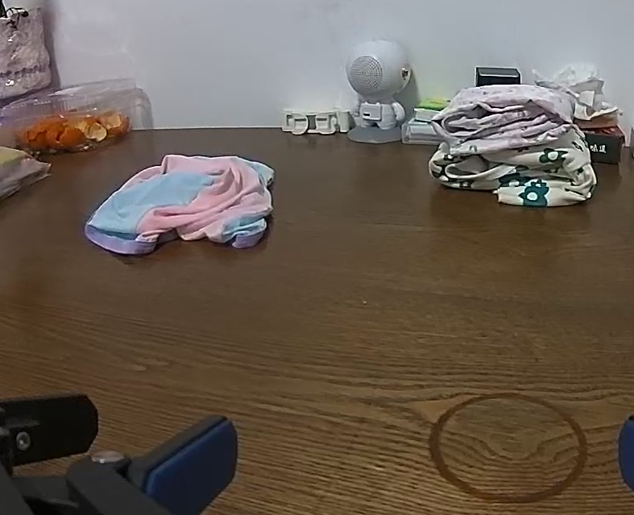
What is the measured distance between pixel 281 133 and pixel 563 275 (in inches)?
21.01

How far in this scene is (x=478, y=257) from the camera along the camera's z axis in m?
0.452

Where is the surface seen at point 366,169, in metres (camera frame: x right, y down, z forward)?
(0.055, -0.099, 0.670)

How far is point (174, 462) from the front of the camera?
0.350 ft

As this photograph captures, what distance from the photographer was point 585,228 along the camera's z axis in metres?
0.485

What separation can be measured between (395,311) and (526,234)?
0.542 ft

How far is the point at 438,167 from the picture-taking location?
0.578 metres

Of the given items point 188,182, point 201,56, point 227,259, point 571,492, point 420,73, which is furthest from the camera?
point 201,56

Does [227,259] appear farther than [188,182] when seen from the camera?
No

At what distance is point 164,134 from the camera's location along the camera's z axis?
0.927m

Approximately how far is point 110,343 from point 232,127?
57.9cm

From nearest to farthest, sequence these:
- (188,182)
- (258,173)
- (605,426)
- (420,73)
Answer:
(605,426) → (188,182) → (258,173) → (420,73)

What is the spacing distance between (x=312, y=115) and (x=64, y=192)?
353 mm

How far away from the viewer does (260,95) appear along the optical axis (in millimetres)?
891

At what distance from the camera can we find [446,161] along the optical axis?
1.877 feet

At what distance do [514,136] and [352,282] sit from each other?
0.225 metres

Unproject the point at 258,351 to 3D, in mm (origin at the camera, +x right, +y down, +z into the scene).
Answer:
(-37, 57, 368)

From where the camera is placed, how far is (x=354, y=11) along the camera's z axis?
78.3cm

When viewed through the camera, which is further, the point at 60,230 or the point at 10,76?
the point at 10,76

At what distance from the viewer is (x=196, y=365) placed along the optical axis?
0.360 m

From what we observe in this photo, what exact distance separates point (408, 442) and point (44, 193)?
61.1 cm

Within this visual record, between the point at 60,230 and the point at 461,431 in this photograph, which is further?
the point at 60,230

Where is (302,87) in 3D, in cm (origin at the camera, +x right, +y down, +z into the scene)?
(-2.6, -24.8, 86.1)
